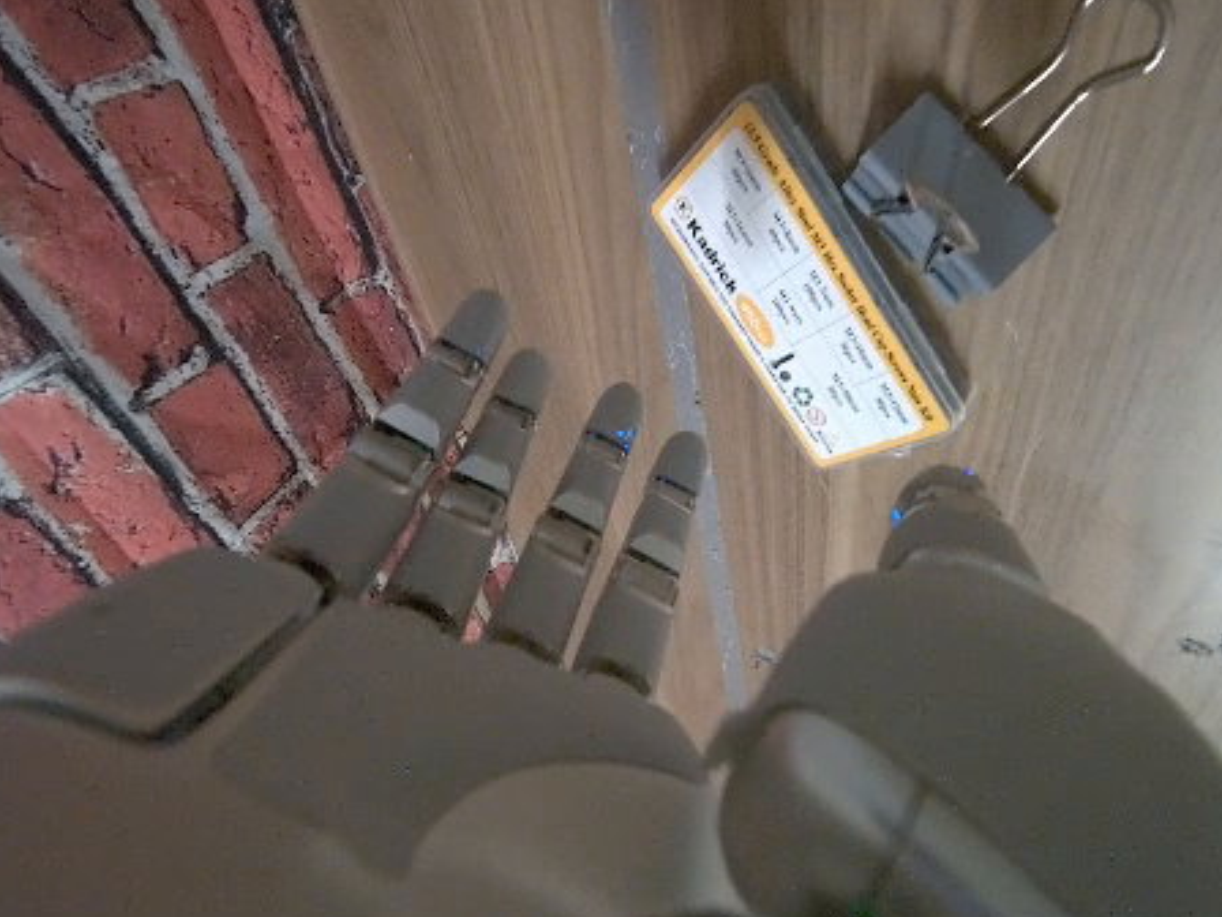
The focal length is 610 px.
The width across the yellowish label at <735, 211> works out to 2 in.
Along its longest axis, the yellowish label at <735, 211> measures 5 in.
